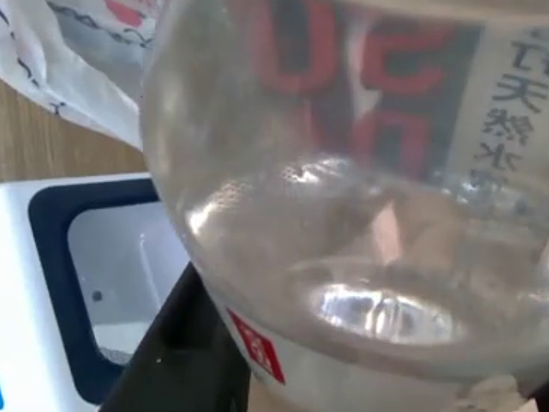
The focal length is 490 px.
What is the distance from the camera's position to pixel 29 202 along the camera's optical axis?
0.640ft

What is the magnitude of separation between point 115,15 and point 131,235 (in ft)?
0.594

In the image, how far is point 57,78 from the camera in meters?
0.242

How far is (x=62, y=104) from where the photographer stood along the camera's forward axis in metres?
0.241

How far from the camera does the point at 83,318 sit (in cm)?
19.3

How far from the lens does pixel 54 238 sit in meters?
0.197

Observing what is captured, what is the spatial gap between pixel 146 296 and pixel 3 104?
12.9 cm

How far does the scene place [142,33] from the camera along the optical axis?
0.342m

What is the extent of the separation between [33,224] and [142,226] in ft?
0.147

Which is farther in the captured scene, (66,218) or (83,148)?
(83,148)

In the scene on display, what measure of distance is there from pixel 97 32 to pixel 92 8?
0.020 m

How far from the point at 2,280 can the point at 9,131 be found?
0.104 m

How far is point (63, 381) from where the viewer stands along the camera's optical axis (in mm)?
180

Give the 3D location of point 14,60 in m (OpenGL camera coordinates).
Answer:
(-0.112, 0.063, -0.231)

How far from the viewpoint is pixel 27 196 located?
0.642 ft

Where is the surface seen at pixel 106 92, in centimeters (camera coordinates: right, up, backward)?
(-8.2, 5.6, -25.5)

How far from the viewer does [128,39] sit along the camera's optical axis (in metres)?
0.328

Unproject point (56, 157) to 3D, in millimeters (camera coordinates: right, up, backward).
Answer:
(-114, 26, -276)

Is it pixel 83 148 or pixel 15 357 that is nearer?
pixel 15 357

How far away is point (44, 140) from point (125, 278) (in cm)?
10.7
